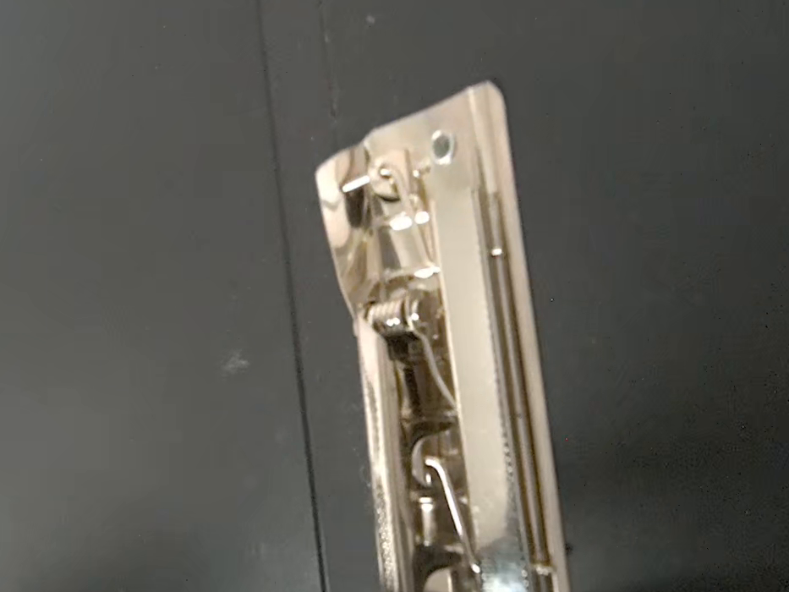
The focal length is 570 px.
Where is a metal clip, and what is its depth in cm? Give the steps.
Location: (418, 193)
Edge pixels: (367, 431), (543, 406)
Size in the image = sqrt((543 - 367)^2 + (431 - 406)^2) = 178 px
Physical size ≈ 3.1 cm
Distance = focal length * physical size / size in the image = 570 * 3.1 / 178 = 9.9 cm
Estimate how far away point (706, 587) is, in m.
0.08
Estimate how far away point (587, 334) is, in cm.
8.8
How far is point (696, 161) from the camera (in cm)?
7.8
